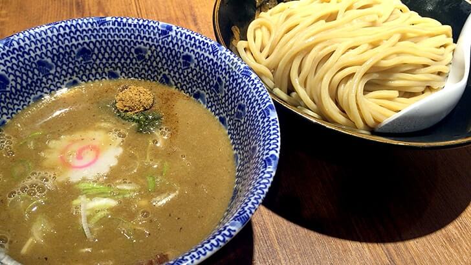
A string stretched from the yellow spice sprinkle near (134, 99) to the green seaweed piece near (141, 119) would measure 0.6 inches.
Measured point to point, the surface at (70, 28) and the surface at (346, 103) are 8.7 inches apart.
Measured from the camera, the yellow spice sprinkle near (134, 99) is 16.4 inches away.
